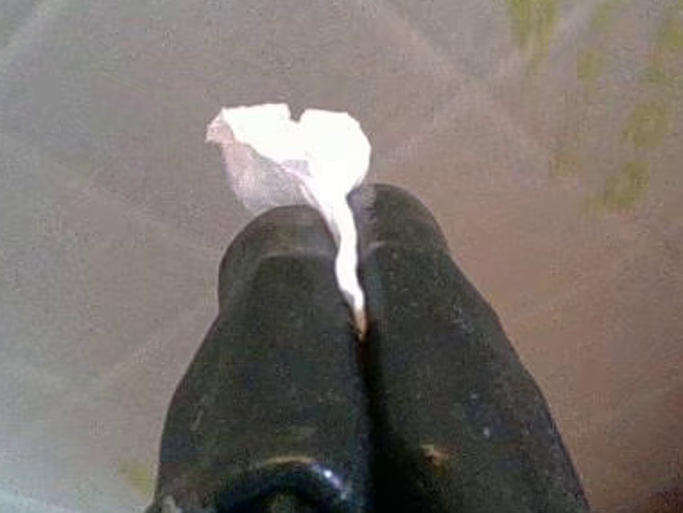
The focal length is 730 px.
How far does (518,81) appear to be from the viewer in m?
0.23

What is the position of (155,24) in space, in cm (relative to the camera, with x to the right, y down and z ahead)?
(-5.0, -6.2, 19.3)

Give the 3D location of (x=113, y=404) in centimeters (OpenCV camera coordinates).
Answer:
(-9.9, 6.4, 31.0)

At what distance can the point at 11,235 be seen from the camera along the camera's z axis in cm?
23.7

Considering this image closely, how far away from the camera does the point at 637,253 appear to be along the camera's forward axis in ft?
0.95

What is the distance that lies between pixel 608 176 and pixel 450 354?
0.714 ft

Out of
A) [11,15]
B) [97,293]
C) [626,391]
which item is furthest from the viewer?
[626,391]

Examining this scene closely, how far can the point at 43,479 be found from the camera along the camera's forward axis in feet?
1.14

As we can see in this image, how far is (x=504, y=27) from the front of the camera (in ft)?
0.69

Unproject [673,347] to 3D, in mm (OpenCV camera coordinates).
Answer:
(151, 42, 336)

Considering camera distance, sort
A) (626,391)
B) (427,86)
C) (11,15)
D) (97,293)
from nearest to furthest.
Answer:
(11,15), (427,86), (97,293), (626,391)

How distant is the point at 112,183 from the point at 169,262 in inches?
1.54

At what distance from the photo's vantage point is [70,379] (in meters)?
0.29

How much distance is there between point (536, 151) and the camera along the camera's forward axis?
0.25 m

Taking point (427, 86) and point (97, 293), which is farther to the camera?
point (97, 293)

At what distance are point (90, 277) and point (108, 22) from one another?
0.10m

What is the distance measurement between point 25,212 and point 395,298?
0.20 metres

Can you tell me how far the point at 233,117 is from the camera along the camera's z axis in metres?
0.10

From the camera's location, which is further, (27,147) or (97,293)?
(97,293)

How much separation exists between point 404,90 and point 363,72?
0.01m

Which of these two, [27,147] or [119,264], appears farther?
[119,264]

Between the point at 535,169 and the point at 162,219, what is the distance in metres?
0.13

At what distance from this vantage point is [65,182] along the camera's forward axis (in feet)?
0.74
